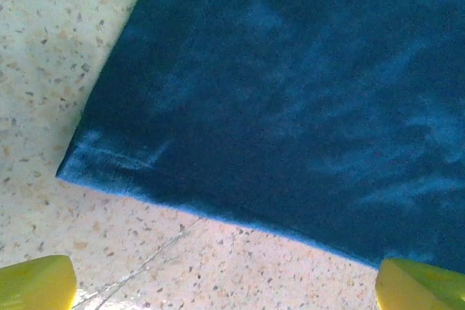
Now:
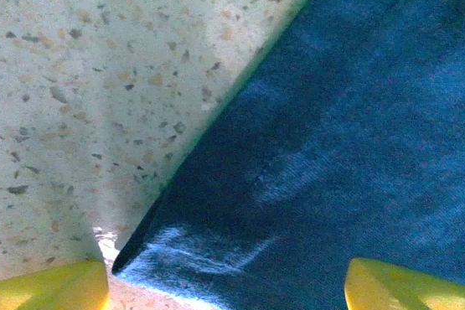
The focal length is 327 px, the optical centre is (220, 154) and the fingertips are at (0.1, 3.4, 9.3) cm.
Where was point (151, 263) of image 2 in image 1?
[83, 161]
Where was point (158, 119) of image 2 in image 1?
[69, 62]
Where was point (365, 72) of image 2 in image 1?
[202, 15]
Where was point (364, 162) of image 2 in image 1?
[221, 79]
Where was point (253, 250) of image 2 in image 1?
[157, 149]
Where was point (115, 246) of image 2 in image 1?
[55, 163]
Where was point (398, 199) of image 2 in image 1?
[253, 104]
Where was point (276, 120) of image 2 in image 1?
[150, 53]
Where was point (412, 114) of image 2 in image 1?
[243, 41]
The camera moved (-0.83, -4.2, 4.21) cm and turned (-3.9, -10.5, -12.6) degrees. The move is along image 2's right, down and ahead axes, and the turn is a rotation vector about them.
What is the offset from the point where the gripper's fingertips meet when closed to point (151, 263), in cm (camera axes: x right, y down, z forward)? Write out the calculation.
Same point in image 1: (83, 161)
Lens distortion: small
Without the rotation = (83, 161) rotated by (3.9, 10.5, 12.6) degrees = (152, 117)
Parallax in y = 117 - 263 = -146 px
Pixels from centre = 117 - 154 = -37 px
Depth = (focal length * move down - pixels from centre * move ahead) / parallax = (327 * (-4.2) - (-37) * 4.21) / (-146) = (-1373.4 - (-155.77)) / (-146) = -1217.63 / (-146) = 8.3 cm
Right of the camera = (x - centre x) * depth / focal length = (151 - 220) * 8.3 / 327 = -1.8 cm
Down from the camera = (y - centre y) * depth / focal length = (263 - 154) * 8.3 / 327 = 2.8 cm
Offset = (right, down, depth) - fingertips = (-1.8, 2.8, 8.3) - (0.1, 3.4, 9.3) = (-1.9, -0.6, -1.0) cm
Between the fingers? maybe
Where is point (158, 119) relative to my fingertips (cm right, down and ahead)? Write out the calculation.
Same point in image 1: (69, 62)
Lens distortion: small
Without the rotation = (69, 62) rotated by (3.9, 10.5, 12.6) degrees = (158, 20)
Parallax in y = 20 - 119 = -99 px
Pixels from centre = 20 - 154 = -134 px
Depth = (focal length * move down - pixels from centre * move ahead) / parallax = (327 * (-4.2) - (-134) * 4.21) / (-99) = (-1373.4 - (-564.14)) / (-99) = -809.26 / (-99) = 8.2 cm
Right of the camera = (x - centre x) * depth / focal length = (158 - 220) * 8.2 / 327 = -1.6 cm
Down from the camera = (y - centre y) * depth / focal length = (119 - 154) * 8.2 / 327 = -0.9 cm
Offset = (right, down, depth) - fingertips = (-1.6, -0.9, 8.2) - (0.1, 3.4, 9.3) = (-1.7, -4.3, -1.1) cm
Between the fingers? no
